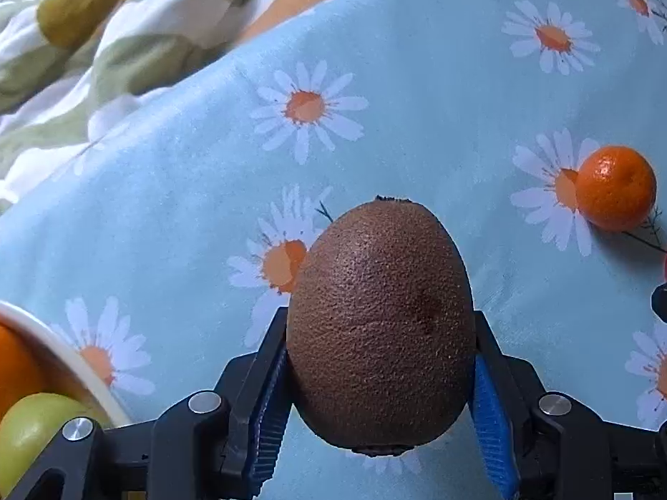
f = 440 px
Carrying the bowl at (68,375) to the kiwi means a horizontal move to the right in the frame.
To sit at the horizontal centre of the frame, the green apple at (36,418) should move right.
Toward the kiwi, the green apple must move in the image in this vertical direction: up.
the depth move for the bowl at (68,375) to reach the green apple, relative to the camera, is closer
